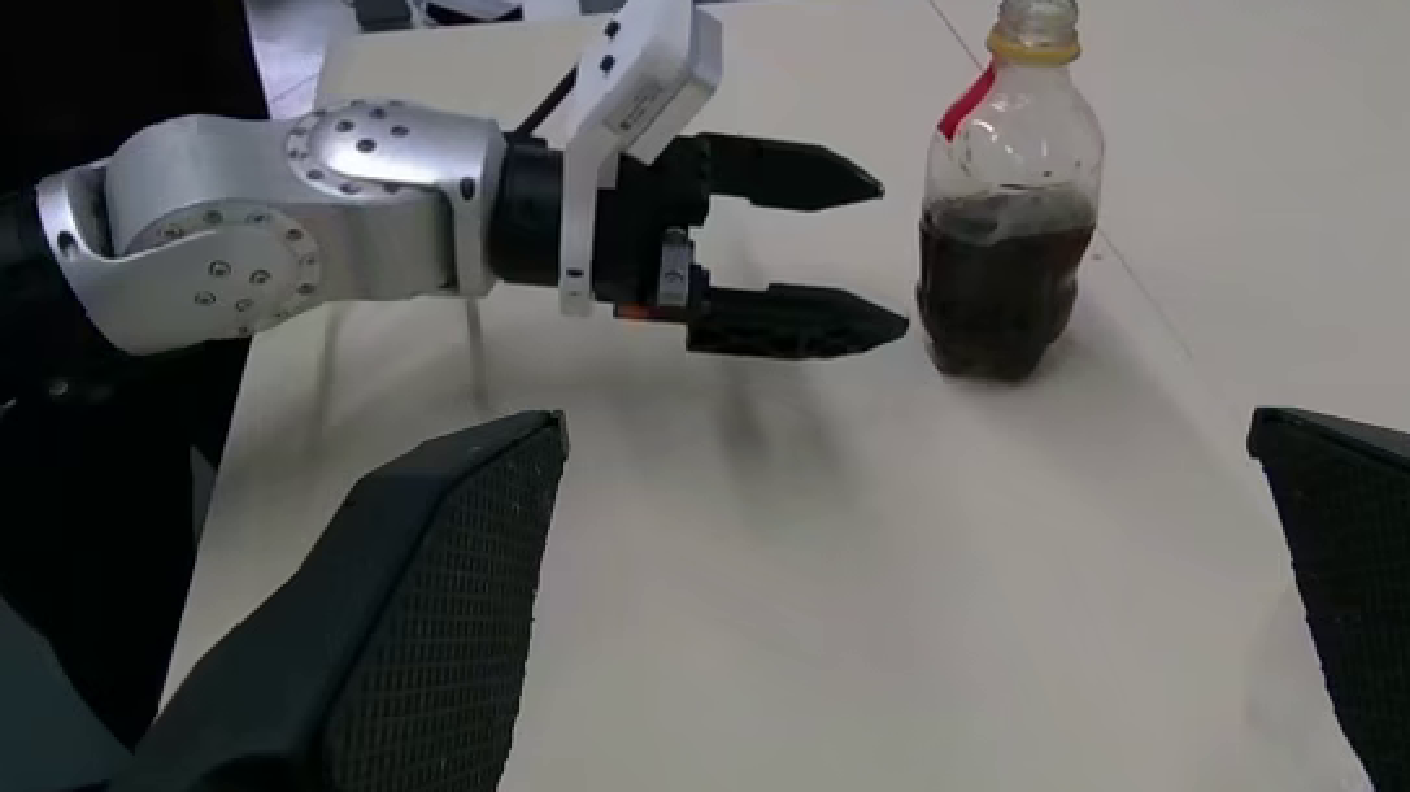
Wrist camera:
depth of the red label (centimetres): 37
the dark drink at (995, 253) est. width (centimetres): 6
